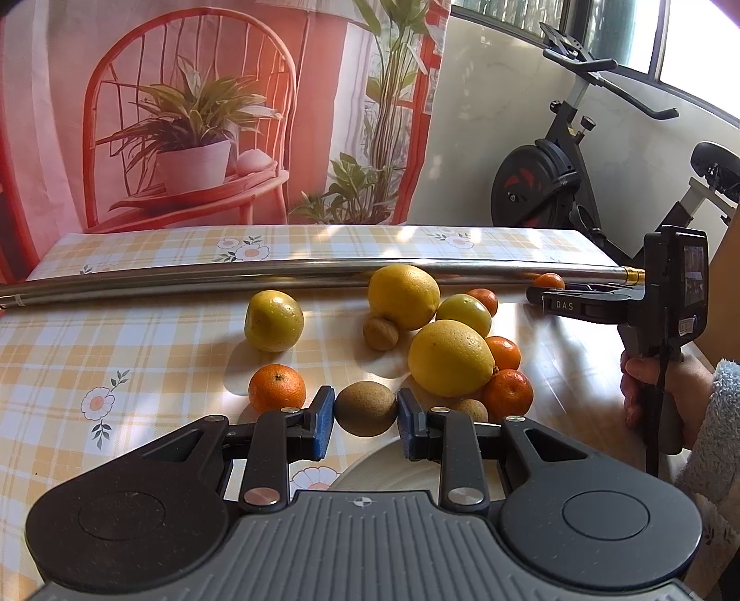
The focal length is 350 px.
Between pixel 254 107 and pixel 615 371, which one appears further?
pixel 254 107

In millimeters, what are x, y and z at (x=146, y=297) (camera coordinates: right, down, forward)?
(-211, -15, 290)

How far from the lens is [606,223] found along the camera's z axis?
1.080m

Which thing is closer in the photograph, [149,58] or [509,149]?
[149,58]

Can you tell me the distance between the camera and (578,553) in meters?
0.039

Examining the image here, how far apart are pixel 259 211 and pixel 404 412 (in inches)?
25.67

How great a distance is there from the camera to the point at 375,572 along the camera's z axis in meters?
0.042

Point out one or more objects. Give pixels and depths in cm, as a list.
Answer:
- pale plate (383, 469): 18.4 cm
- exercise bike (555, 175): 101.2 cm
- brown kiwi (365, 406): 13.6 cm
- tangerine (547, 280): 34.0 cm

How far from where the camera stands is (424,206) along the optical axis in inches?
58.37

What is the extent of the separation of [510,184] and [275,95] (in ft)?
3.474

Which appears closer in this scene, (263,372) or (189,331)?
(263,372)

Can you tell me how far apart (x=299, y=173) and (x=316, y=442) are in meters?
0.724

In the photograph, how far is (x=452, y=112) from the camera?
4.007 feet

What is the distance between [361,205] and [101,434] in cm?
84.6

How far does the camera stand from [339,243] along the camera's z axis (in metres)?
0.411

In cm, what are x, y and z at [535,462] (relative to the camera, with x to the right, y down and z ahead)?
(4.0, 3.4, 6.8)

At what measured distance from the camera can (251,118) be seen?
0.542m

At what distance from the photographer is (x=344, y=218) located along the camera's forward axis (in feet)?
2.953
